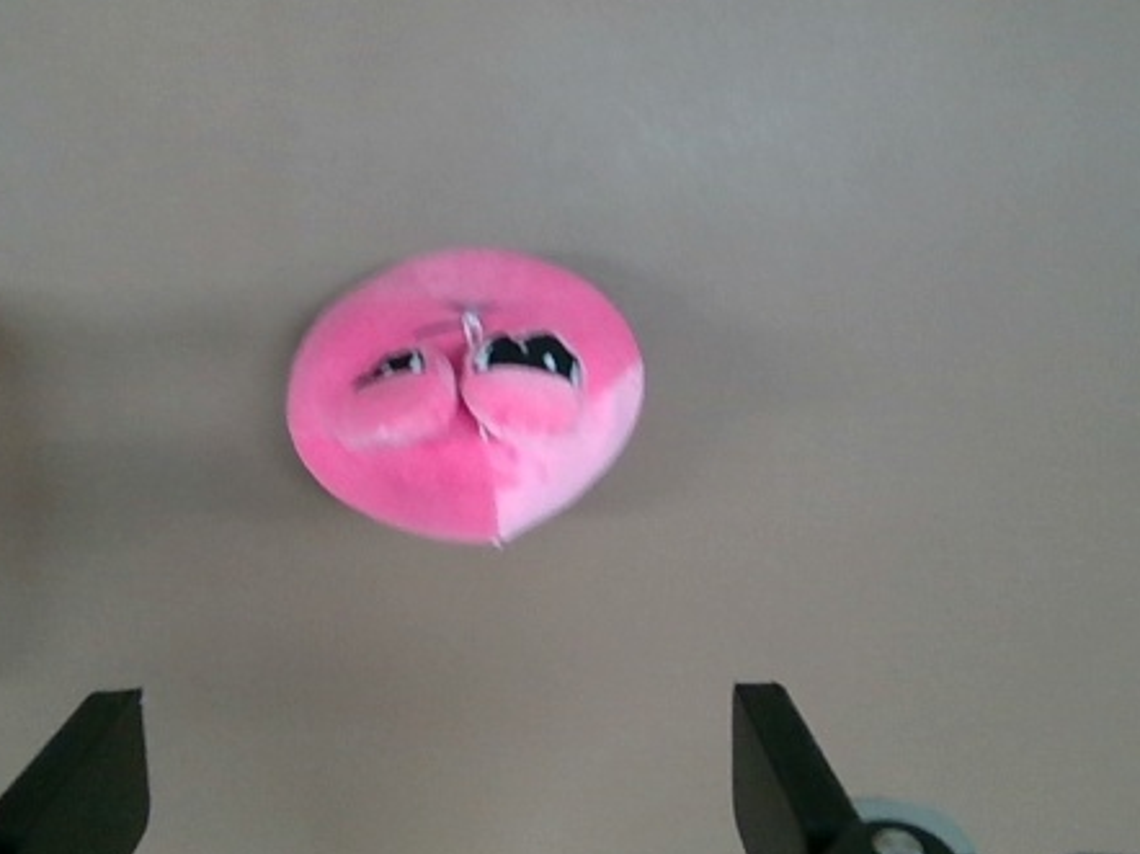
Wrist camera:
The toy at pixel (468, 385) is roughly 6.8 in across.
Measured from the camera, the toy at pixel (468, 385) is 17.2 in away.
